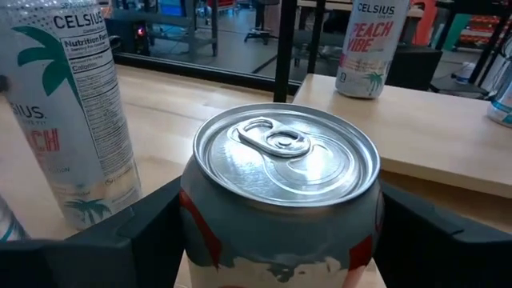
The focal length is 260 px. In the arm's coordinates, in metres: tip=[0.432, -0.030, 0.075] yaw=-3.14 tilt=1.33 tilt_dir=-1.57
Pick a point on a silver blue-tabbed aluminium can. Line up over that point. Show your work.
Silver blue-tabbed aluminium can: at (13, 232)
Going straight down, the gripper lands at: (280, 186)
Error right in the image: about -0.108 m
Error up in the image: about -0.015 m
Image right, in the arm's axes = (cos(yaw), sin(yaw)) = (cos(-3.14), sin(-3.14)) = (-1.000, -0.002)
Image up, in the arm's axes = (-sin(yaw), cos(yaw)) = (0.002, -1.000)
Move = error right * image right + error up * image up = -0.108 * (-1.000, -0.002) + (-0.015) * (0.002, -1.000) = (0.108, 0.015) m
Target = tip + move = (0.432, -0.030) + (0.108, 0.015) = (0.540, -0.015) m
Length of the move = sqrt(0.108^2 + 0.015^2) = 0.109 m
Lined up before the move (within 0.02 m)? 0.109 >= 0.02, so no
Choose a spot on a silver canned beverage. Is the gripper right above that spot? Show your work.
Silver canned beverage: at (282, 197)
Going straight down, the gripper lands at: (280, 186)
Error right in the image: about -0.004 m
Error up in the image: about -0.035 m
Image right, in the arm's axes = (cos(yaw), sin(yaw)) = (cos(-3.14), sin(-3.14)) = (-1.000, -0.002)
Image up, in the arm's axes = (-sin(yaw), cos(yaw)) = (0.002, -1.000)
Move = error right * image right + error up * image up = -0.004 * (-1.000, -0.002) + (-0.035) * (0.002, -1.000) = (0.004, 0.035) m
Target = tip + move = (0.432, -0.030) + (0.004, 0.035) = (0.436, 0.005) m
Length of the move = sqrt(0.004^2 + 0.035^2) = 0.035 m
Lined up (within 0.02 m)? 0.035 >= 0.02, so no
